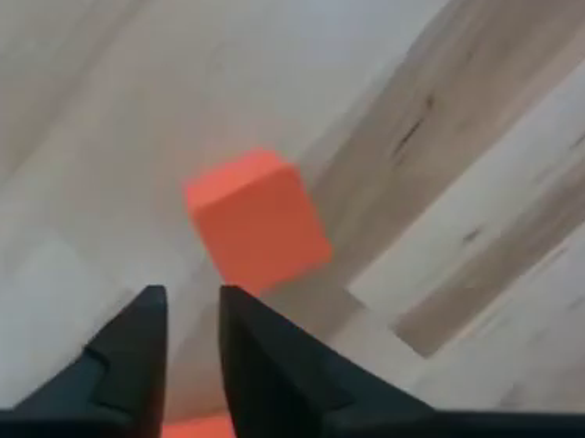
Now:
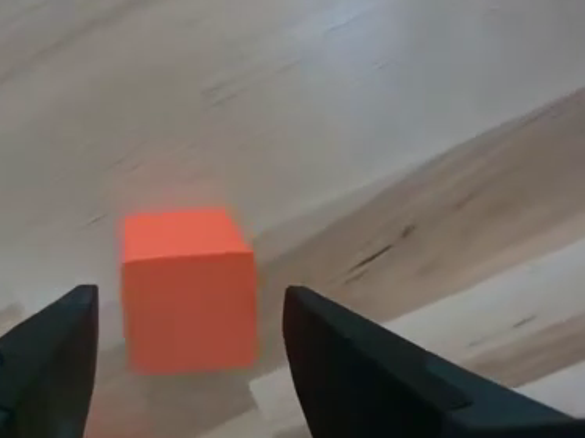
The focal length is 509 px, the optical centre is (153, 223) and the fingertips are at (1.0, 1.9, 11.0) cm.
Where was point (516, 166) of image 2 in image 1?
[504, 5]
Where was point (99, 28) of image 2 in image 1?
[109, 46]
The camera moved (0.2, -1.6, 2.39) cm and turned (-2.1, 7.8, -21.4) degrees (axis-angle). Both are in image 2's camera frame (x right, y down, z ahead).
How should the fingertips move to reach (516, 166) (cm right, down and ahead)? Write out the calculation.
Match in image 1: (504, 5)
Lens distortion: small
Corrected for the turn = (504, 5) rotated by (2.1, -7.8, 21.4) degrees = (467, 124)
Parallax in x = 467 − 516 = -49 px
Pixels from centre = 467 − 153 = 314 px
Depth = (focal length × move right − pixels from centre × move ahead) ÷ parallax = (509 × 0.2 − 314 × 2.39) ÷ (-49) = (101.8 − 750.46) ÷ (-49) = -648.66 ÷ (-49) = 13.2 cm
Right of the camera ≈ 9.6 cm
Down from the camera ≈ -1.5 cm
From the fingertips = (right, down, depth) − fingertips = (9.6, -1.5, 13.2) − (1.0, 1.9, 11.0) = (8.6, -3.4, 2.2) cm
If I closed now, would that point be between the fingertips? no
